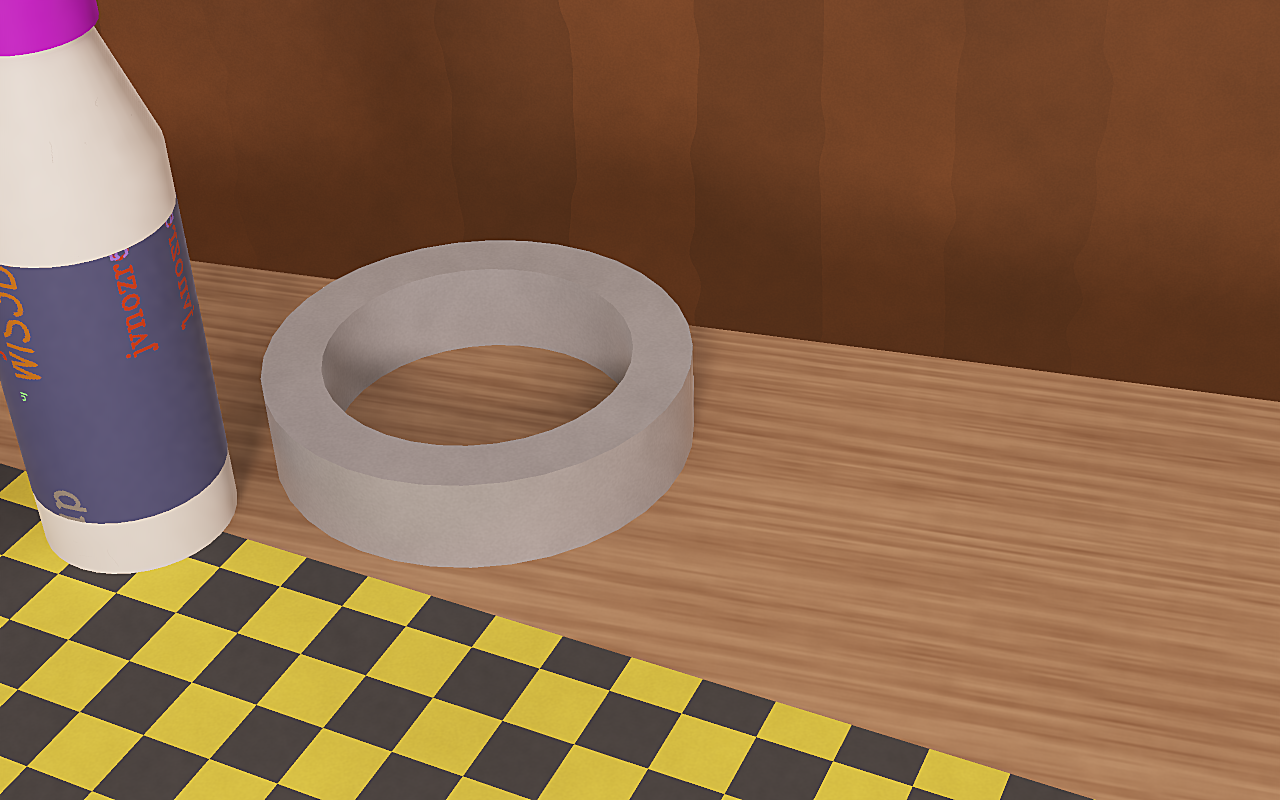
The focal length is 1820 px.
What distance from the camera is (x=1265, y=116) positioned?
2.173 feet

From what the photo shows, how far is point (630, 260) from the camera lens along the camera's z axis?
2.544 ft

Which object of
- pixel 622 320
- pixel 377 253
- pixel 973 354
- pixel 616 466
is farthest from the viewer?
pixel 377 253

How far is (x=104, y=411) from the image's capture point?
0.391 meters

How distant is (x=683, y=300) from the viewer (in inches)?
30.70

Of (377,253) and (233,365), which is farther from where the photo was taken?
(377,253)

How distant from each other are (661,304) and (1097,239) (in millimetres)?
307

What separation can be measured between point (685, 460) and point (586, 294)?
5.4cm

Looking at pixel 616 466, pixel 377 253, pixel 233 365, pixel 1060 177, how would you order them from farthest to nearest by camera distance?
pixel 377 253
pixel 1060 177
pixel 233 365
pixel 616 466

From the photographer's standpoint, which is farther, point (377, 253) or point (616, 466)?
point (377, 253)

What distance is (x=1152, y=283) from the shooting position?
714 mm

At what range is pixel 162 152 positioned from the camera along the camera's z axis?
380mm

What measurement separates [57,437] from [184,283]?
0.143 feet

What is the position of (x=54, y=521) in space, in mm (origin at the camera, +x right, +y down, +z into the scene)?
(-133, 28, 415)

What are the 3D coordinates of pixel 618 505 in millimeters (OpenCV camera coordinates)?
(-5, 24, 422)

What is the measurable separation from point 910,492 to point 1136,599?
0.060m

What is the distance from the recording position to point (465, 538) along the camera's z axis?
1.349ft

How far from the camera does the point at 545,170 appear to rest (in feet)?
2.496

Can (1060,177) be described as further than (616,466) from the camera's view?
Yes

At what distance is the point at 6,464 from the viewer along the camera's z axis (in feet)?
1.487

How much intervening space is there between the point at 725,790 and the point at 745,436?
116mm

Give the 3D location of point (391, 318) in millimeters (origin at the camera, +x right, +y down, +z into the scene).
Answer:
(-65, -21, 473)

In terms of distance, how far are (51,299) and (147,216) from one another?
26mm
